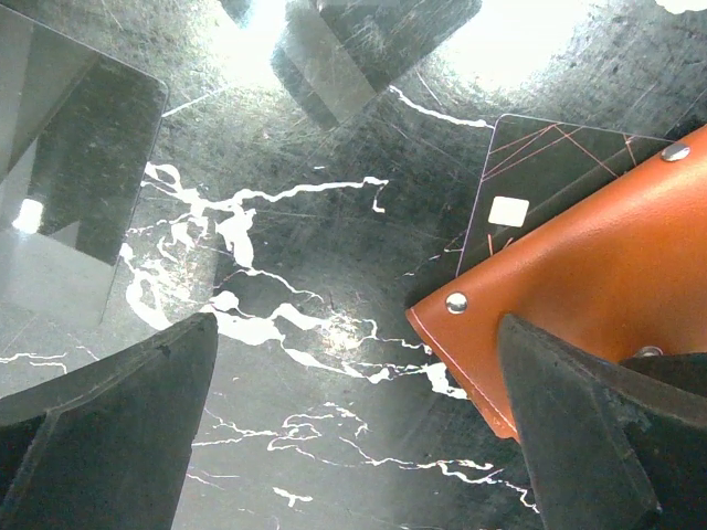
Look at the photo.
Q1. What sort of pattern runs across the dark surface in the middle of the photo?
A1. It has jagged, branching white veins like marble.

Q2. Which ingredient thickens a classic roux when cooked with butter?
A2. Flour

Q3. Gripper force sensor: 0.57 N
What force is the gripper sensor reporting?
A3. The gripper force sensor reports 0.57 N.

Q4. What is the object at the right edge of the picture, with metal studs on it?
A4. An orange-brown leather holder

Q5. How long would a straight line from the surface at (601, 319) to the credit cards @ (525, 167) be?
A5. 49 millimeters

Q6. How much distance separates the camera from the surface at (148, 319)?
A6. 158 millimeters

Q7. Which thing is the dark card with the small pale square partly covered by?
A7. It is partly covered by the orange-brown leather item.

